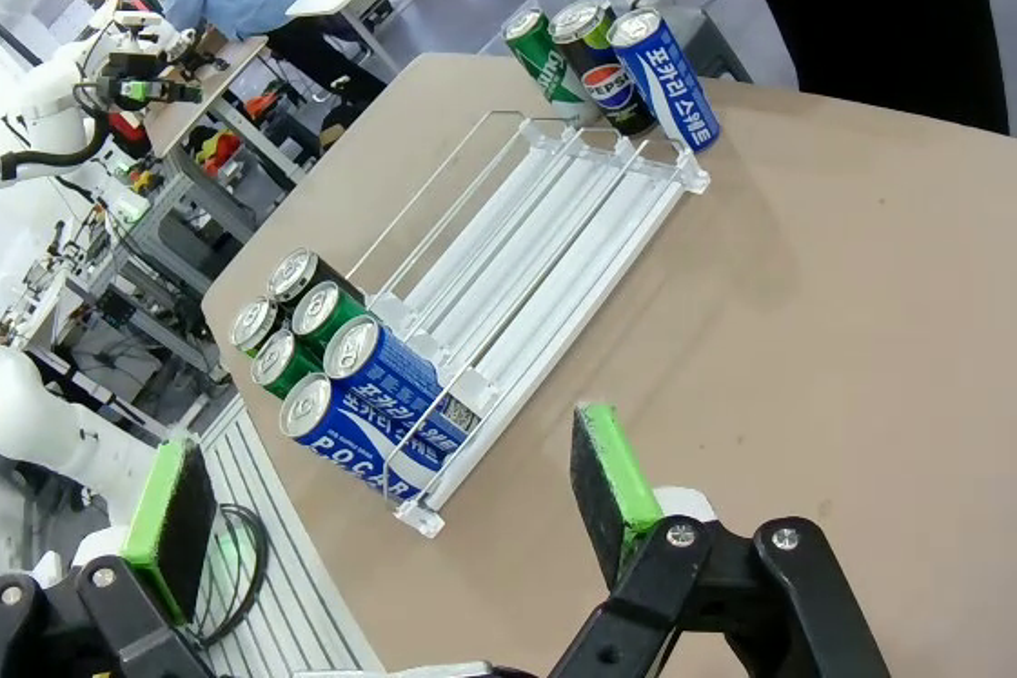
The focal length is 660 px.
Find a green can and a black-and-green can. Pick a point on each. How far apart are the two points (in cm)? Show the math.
Green can: pixel (527, 33), depth ≈ 62.2 cm
Black-and-green can: pixel (329, 306), depth ≈ 51.4 cm
Difference across the image ≈ 31.2 cm
Depth difference = 62.2 - 51.4 = 10.8 cm
Total distance = √(difference across the image² + depth difference²) = √(31.2² + 10.8²) = 33.0 cm
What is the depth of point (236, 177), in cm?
349.3
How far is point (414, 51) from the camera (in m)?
3.550
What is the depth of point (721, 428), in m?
0.397
